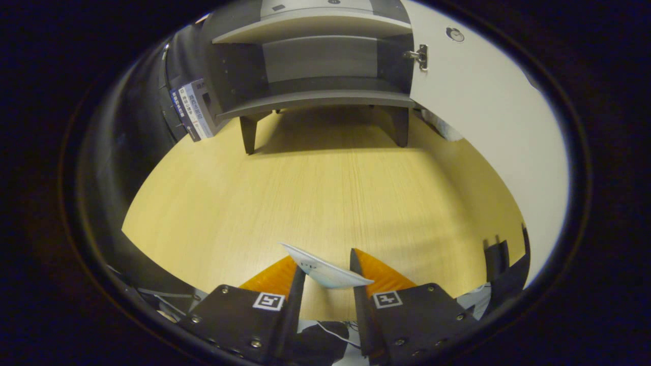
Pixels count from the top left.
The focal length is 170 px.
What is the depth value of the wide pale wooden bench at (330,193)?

Roughly 24.3 cm

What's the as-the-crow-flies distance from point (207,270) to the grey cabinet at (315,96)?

Roughly 34.8 cm

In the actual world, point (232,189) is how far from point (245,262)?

Roughly 14.9 cm

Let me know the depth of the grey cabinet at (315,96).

Roughly 22.7 cm

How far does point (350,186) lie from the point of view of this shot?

Roughly 24.9 cm

